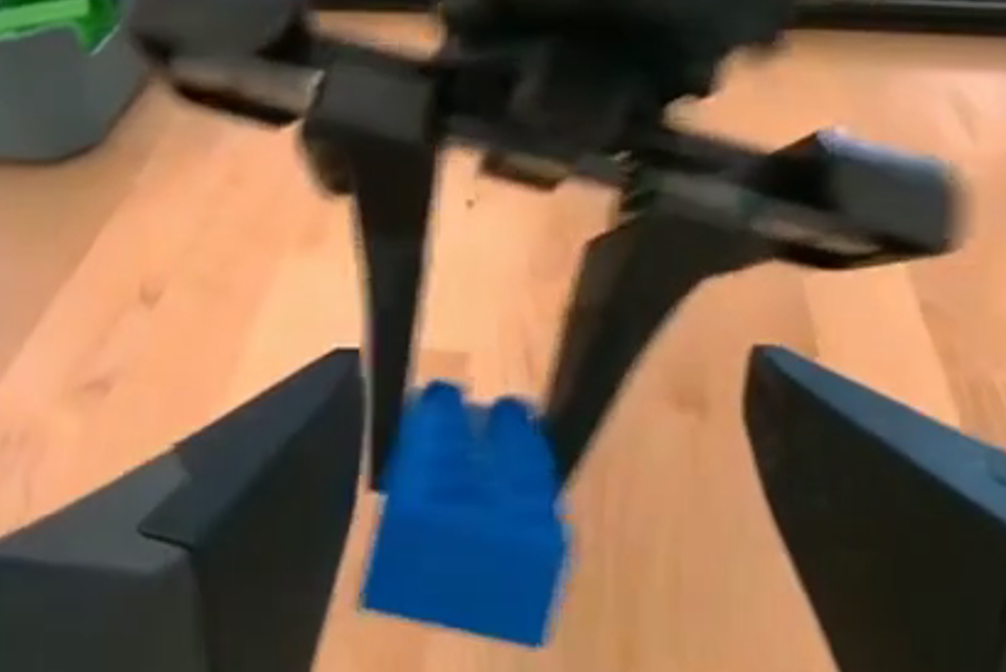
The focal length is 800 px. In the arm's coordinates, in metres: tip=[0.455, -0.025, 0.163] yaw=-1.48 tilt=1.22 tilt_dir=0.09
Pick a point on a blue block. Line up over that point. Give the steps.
Blue block: pixel (468, 545)
Spot straight below the gripper: (549, 526)
Offset right in the picture: about -0.013 m
Offset up in the picture: about -0.003 m
Picture right, in the arm's axes = (cos(yaw), sin(yaw)) = (cos(-1.48), sin(-1.48)) = (0.091, -0.996)
Picture up, in the arm's axes = (-sin(yaw), cos(yaw)) = (0.996, 0.091)
Move = offset right * picture right + offset up * picture up = -0.013 * (0.091, -0.996) + (-0.003) * (0.996, 0.091) = (-0.004, 0.013) m
New position = tip + move = (0.455, -0.025) + (-0.004, 0.013) = (0.451, -0.012) m
Distance to move = sqrt((-0.004)^2 + 0.013^2) = 0.014 m
Lined up to begin with (within 0.02 m)? 0.014 < 0.02, so yes
